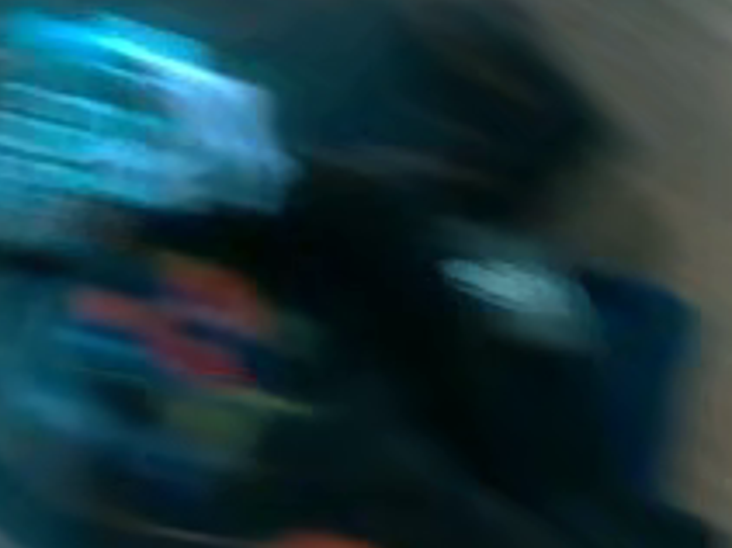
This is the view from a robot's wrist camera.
the depth at the spot at pixel (629, 404)? Answer in centimetres. Digits only. -> 24.0
The spot at pixel (567, 411) vs the spot at pixel (199, 421): is the first one farther from the camera? Return a boolean. -> True
Find the depth of the spot at pixel (647, 150). Answer in centimetres. Digits only. -> 32.2
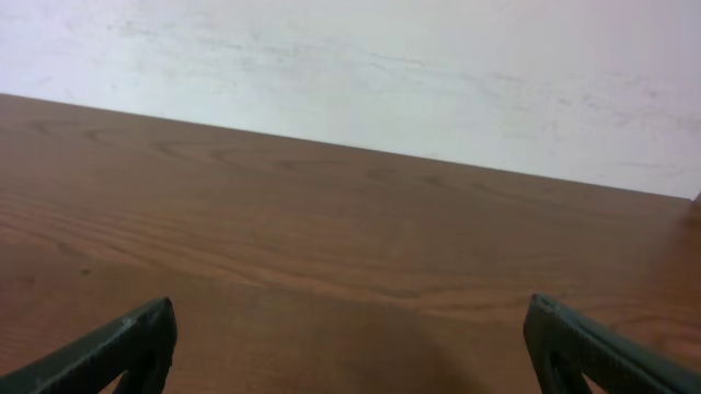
the depth at the spot at pixel (378, 135)? Answer in centimetres. Digits only. -> 59.4
The spot at pixel (498, 352) vs the spot at pixel (221, 173): is the first one farther from the camera? Return a boolean. -> False
Find the depth of the spot at pixel (53, 184). Answer in centimetres. Digits only. -> 41.5
